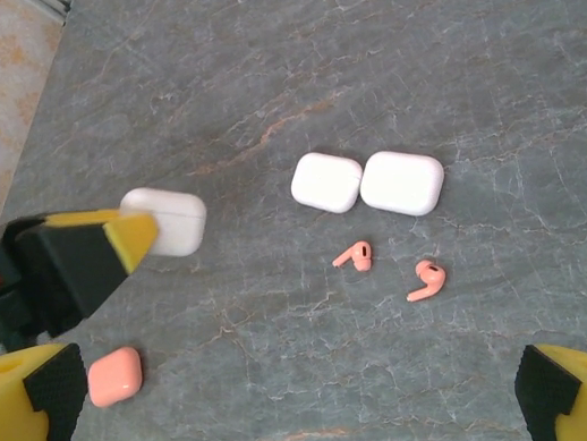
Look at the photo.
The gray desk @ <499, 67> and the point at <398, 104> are 79 mm apart.
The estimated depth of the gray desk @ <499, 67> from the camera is 324 mm.
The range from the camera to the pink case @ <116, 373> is 417 mm.
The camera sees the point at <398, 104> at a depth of 359 mm.
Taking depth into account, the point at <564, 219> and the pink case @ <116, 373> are 391 mm apart.
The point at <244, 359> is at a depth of 372 mm.
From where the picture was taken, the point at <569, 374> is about 76 mm away.
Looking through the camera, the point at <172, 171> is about 476 mm away.
